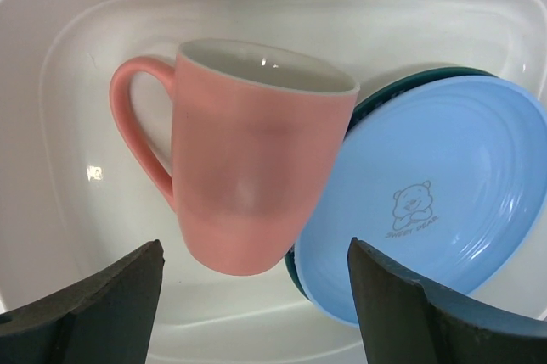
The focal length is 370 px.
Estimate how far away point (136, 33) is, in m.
0.182
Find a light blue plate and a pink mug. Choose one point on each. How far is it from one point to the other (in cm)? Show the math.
Light blue plate: at (441, 182), depth ≈ 27.4 cm
Pink mug: at (263, 99), depth ≈ 13.6 cm
Offset across the image ≈ 13.6 cm
Depth offset = 27.4 - 13.6 = 13.8 cm
Straight-line distance = √(offset across the image² + depth offset²) = √(13.6² + 13.8²) = 19.4 cm
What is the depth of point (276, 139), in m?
0.145
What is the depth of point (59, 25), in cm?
16.3
